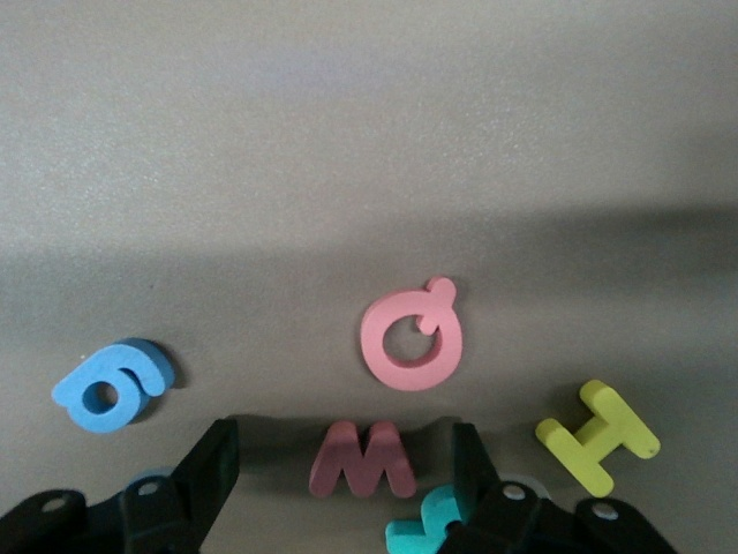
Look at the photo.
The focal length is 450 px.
<question>How wide do my fingers need to spread to hold the blue g-like letter located at column 112, row 384?
Options: 2.4 cm | 1.1 cm</question>
<answer>2.4 cm</answer>
<question>Length of the blue g-like letter located at column 112, row 384 (longest side)?
Options: 1.3 cm | 2.1 cm | 3.5 cm</question>
<answer>3.5 cm</answer>
<question>What's the camera's distance to the teal letter located at column 421, row 525?
Options: 9.9 cm | 15.8 cm</question>
<answer>15.8 cm</answer>
<question>How far is it from the teal letter located at column 421, row 525 over to the blue g-like letter located at column 112, row 384?
Options: 1.6 cm | 11.5 cm | 3.1 cm | 6.0 cm</question>
<answer>11.5 cm</answer>
<question>What's the camera's distance to the blue g-like letter located at column 112, row 384?
Options: 22.7 cm | 8.7 cm | 14.0 cm | 36.7 cm</question>
<answer>14.0 cm</answer>
